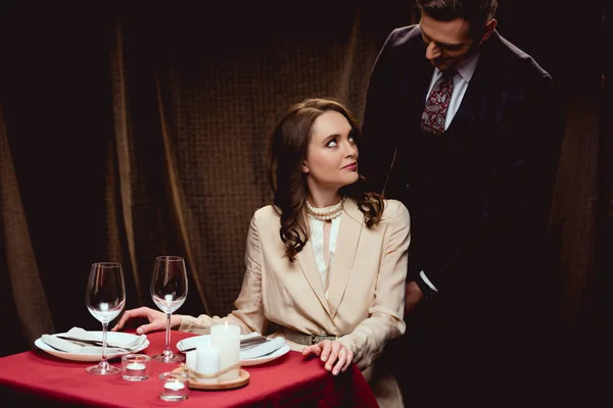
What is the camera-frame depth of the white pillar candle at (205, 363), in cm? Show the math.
Opposite edges: (208, 337), (208, 383)
Real size across the view: about 9.9 cm
Size in the image = 383 - 337 = 46 px
Focal length: about 760 px
Distance = focal length * real size / size in the image = 760 * 9.9 / 46 = 163.6 cm
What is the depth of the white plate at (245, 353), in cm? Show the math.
Opposite edges: (177, 350), (289, 345)
Real size across the view: about 27.7 cm
Size in the image = sqrt((289 - 177)^2 + (350 - 345)^2) = 112 px
Distance = focal length * real size / size in the image = 760 * 27.7 / 112 = 188.0 cm
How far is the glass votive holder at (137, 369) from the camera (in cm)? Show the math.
Opposite edges: (121, 367), (149, 367)
Real size across the view: about 6.3 cm
Size in the image = 149 - 121 = 28 px
Distance = focal length * real size / size in the image = 760 * 6.3 / 28 = 171.0 cm
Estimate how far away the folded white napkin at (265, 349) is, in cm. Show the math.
Opposite edges: (240, 358), (285, 340)
Real size across the view: about 12.1 cm
Size in the image = sqrt((285 - 240)^2 + (358 - 340)^2) = 48 px
Distance = focal length * real size / size in the image = 760 * 12.1 / 48 = 191.6 cm
